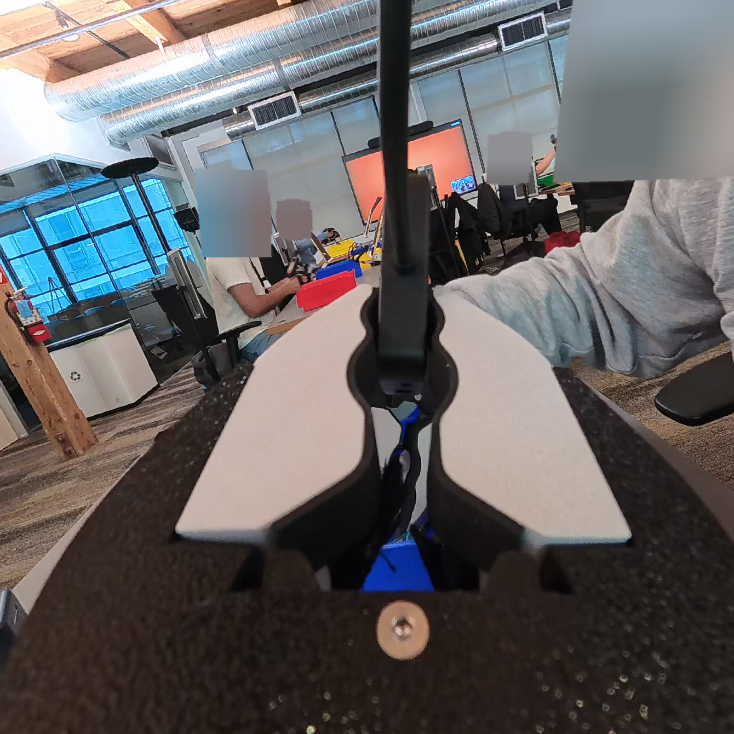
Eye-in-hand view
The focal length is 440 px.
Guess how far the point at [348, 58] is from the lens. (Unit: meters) The depth is 4.618 m.
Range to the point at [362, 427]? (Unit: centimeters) About 8.2 cm from the camera.
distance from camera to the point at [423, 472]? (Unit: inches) I'd estimate 14.2 in.
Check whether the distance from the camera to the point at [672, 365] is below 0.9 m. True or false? True
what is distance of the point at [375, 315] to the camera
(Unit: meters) Maybe 0.119 m.
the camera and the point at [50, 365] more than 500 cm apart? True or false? False
